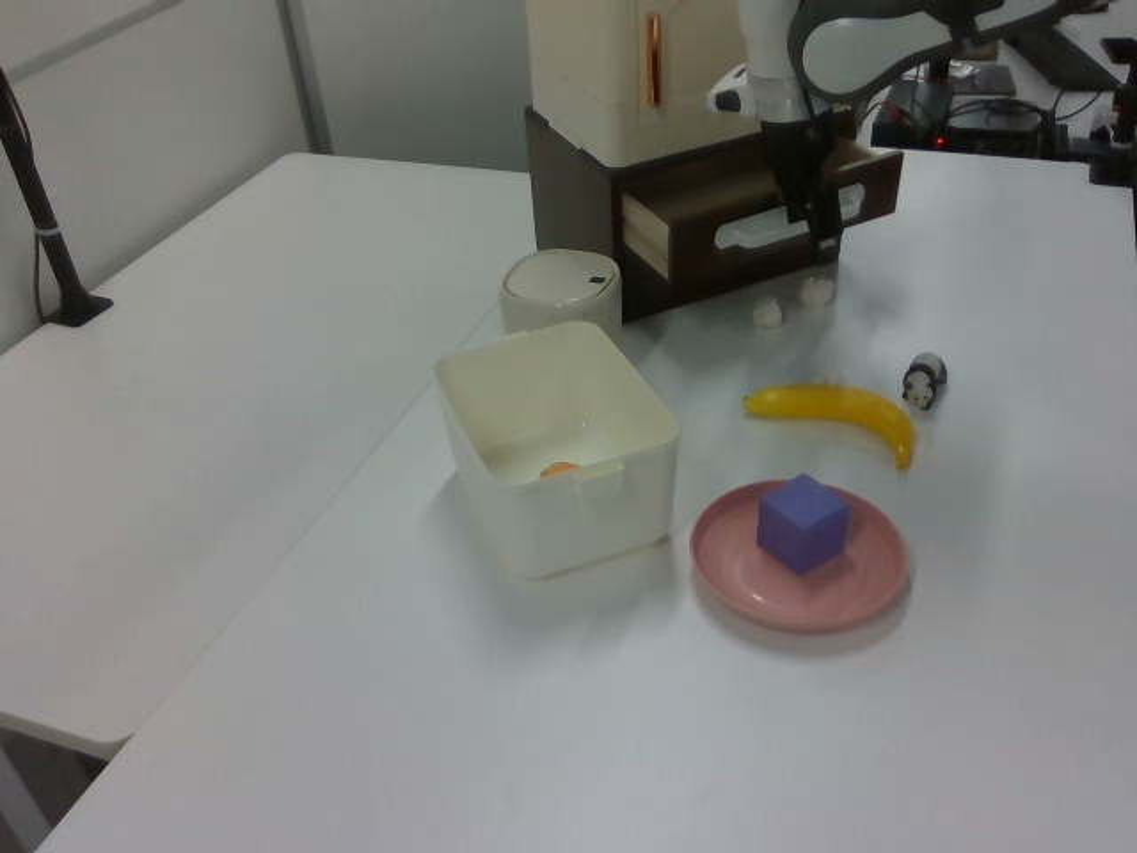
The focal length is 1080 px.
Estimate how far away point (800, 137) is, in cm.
109.8
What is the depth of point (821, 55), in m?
0.93
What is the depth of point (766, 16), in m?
1.02
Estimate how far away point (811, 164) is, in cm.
111.7
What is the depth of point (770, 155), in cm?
113.4
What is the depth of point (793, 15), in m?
1.01
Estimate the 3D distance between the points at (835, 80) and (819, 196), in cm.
18.1
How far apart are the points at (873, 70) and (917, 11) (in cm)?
5.8
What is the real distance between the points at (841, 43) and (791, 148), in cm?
19.5
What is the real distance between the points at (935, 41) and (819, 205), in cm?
23.6
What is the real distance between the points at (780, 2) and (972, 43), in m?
0.19
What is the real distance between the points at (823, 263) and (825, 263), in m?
0.002
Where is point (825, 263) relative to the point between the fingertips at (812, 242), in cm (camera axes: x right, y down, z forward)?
0.3, 3.1, -4.6
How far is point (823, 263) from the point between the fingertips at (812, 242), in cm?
5.6
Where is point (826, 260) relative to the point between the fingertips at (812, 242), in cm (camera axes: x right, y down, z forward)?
0.4, 2.8, -5.0
